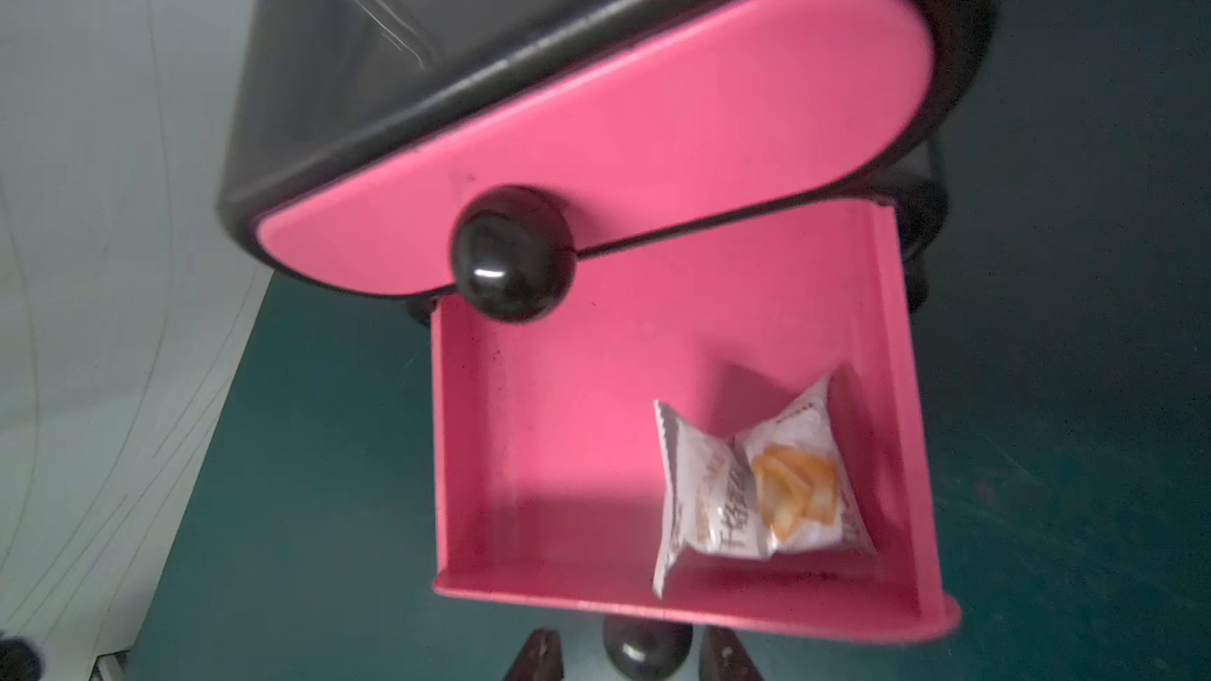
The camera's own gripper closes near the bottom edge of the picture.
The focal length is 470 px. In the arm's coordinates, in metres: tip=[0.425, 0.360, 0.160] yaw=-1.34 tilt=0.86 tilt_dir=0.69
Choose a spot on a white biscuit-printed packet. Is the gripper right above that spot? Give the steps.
White biscuit-printed packet: pixel (760, 498)
Spot straight below the gripper: (759, 595)
Offset right in the image ≈ 0.021 m
Offset up in the image ≈ 0.033 m
Image right, in the arm's axes = (cos(yaw), sin(yaw)) = (cos(-1.34), sin(-1.34)) = (0.229, -0.973)
Image up, in the arm's axes = (-sin(yaw), cos(yaw)) = (0.973, 0.229)
Move = offset right * image right + offset up * image up = 0.021 * (0.229, -0.973) + 0.033 * (0.973, 0.229) = (0.037, -0.013) m
Target = tip + move = (0.425, 0.360) + (0.037, -0.013) = (0.462, 0.347) m
Distance to move = sqrt(0.037^2 + (-0.013)^2) = 0.039 m
Lined up (within 0.02 m)? 0.039 >= 0.02, so no
